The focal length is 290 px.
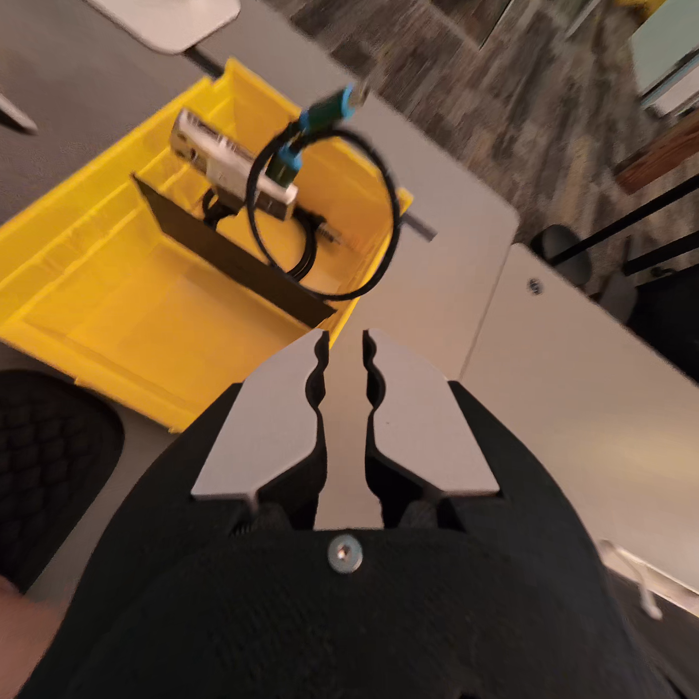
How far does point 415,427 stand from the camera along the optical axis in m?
0.079

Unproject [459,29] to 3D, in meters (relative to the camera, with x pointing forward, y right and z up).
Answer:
(1.977, 0.745, 2.156)

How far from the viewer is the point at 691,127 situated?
1.764m

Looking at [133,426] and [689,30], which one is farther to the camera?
[689,30]

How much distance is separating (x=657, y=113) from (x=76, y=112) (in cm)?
443.9

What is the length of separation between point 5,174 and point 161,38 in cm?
25.4

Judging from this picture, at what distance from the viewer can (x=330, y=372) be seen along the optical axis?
336 mm

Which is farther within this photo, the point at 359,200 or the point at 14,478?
the point at 359,200

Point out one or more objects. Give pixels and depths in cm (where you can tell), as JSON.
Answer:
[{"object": "divider", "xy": [227, 241], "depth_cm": 24.3}, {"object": "cable", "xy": [395, 226]}, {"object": "switch", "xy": [227, 166], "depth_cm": 20.4}]

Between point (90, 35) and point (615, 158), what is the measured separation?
319.2 centimetres

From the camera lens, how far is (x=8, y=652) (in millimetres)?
184

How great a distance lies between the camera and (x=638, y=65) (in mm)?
2804

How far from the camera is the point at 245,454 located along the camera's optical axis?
0.072 metres

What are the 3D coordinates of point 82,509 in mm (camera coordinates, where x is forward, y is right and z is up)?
(229, -209, -125)

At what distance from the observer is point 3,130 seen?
28.5cm

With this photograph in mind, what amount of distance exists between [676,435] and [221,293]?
842 millimetres

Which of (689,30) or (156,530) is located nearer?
(156,530)

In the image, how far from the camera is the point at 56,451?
226 mm
